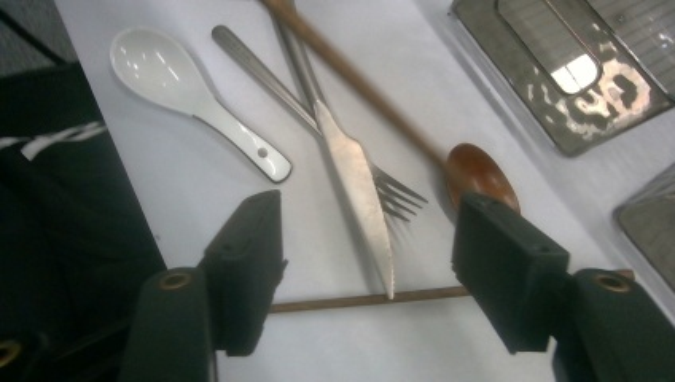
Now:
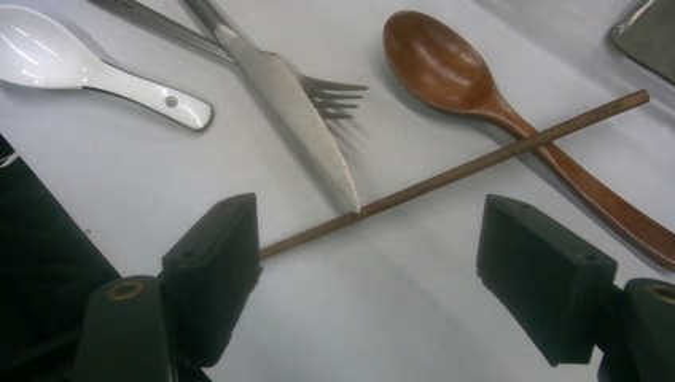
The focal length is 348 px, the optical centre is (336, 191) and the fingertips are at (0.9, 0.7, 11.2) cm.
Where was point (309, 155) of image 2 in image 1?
[364, 236]
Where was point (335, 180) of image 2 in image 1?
[378, 265]
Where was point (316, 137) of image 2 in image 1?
[373, 224]
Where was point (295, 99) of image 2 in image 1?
[364, 186]
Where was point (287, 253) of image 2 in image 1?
[320, 311]
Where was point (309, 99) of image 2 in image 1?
[375, 189]
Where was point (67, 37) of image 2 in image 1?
[193, 70]
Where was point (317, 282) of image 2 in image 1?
[338, 343]
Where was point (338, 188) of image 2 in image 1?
[378, 272]
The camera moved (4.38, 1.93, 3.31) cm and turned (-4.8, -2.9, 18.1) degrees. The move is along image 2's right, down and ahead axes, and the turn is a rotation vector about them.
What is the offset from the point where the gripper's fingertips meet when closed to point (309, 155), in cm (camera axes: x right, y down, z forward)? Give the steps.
Match in image 1: (364, 236)
Lens distortion: small
With the camera's turn undone = (364, 236) rotated by (4.8, 2.9, -18.1) degrees = (389, 194)
Parallax in x = 389 − 309 = 80 px
Pixels from centre = 389 − 336 = 53 px
Depth = (focal length × move right − pixels from centre × move ahead) ÷ parallax = (348 × 4.38 − 53 × 3.31) ÷ 80 = (1524.24 − 175.43) ÷ 80 = 1348.81 ÷ 80 = 16.9 cm
Right of the camera = (x − centre x) × depth ÷ focal length = (309 − 336) × 16.9 ÷ 348 = -1.3 cm
Down from the camera = (y − centre y) × depth ÷ focal length = (155 − 191) × 16.9 ÷ 348 = -1.7 cm
From the fingertips = (right, down, depth) − fingertips = (-1.3, -1.7, 16.9) − (0.9, 0.7, 11.2) = (-2.2, -2.4, 5.7) cm
Would the fingertips close on that exact spot? no
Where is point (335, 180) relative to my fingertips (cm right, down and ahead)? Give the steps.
Match in image 1: (378, 265)
Lens distortion: small
With the camera's turn undone = (378, 265) rotated by (4.8, 2.9, -18.1) degrees = (411, 217)
Parallax in x = 411 − 335 = 76 px
Pixels from centre = 411 − 336 = 75 px
Depth = (focal length × move right − pixels from centre × move ahead) ÷ parallax = (348 × 4.38 − 75 × 3.31) ÷ 76 = (1524.24 − 248.25) ÷ 76 = 1275.99 ÷ 76 = 16.8 cm
Right of the camera = (x − centre x) × depth ÷ focal length = (335 − 336) × 16.8 ÷ 348 = 0.0 cm
Down from the camera = (y − centre y) × depth ÷ focal length = (180 − 191) × 16.8 ÷ 348 = -0.5 cm
From the fingertips = (right, down, depth) − fingertips = (0.0, -0.5, 16.8) − (0.9, 0.7, 11.2) = (-0.9, -1.2, 5.6) cm
Would the fingertips close on that exact spot? no
